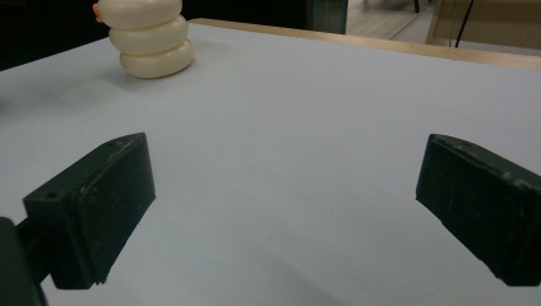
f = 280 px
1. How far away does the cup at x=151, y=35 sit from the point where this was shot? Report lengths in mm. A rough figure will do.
339 mm
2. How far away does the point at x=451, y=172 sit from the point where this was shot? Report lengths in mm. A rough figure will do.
82 mm
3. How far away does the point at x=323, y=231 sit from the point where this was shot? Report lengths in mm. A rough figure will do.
171 mm
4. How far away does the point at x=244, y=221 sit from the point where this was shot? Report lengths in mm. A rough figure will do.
184 mm
